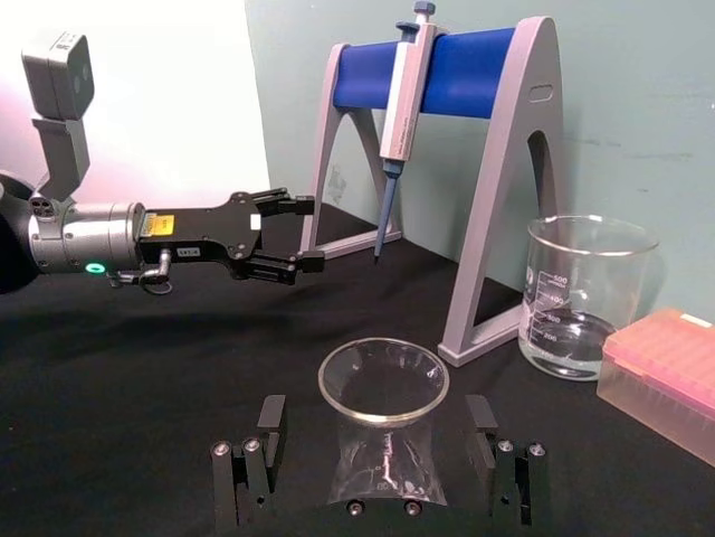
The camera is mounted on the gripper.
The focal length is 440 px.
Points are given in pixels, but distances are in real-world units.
I want to know how far the point at (171, 465) is from the point at (688, 299). Answer: As the crow flies, the point at (171, 465) to the point at (688, 299) is 42.1 cm.
camera to the point at (686, 399) distance pls Answer: The depth of the point at (686, 399) is 28.6 cm.
Tell me the distance between the point at (199, 204) and the point at (374, 35). Answer: The point at (199, 204) and the point at (374, 35) sit about 59.7 cm from each other.
